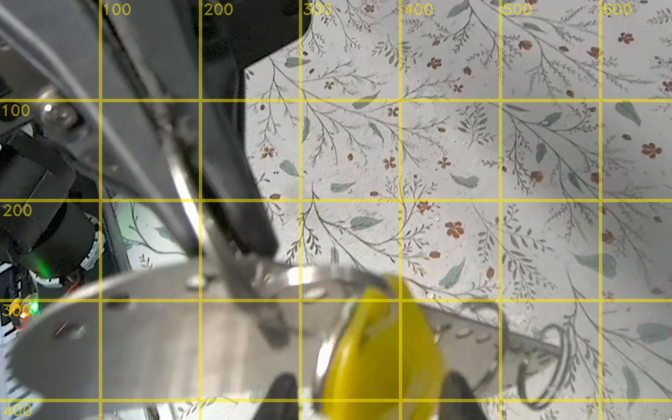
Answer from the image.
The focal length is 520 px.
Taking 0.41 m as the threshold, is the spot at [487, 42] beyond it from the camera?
yes
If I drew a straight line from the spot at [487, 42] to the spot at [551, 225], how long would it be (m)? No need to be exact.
0.23 m
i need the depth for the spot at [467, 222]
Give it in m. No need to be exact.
0.48 m
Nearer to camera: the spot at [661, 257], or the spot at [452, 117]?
the spot at [661, 257]
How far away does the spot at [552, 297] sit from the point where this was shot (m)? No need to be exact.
0.43 m
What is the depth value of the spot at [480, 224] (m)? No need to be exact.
0.48 m
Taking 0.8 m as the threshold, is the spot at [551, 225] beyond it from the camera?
no
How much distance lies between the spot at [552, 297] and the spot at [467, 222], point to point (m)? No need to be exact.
0.09 m
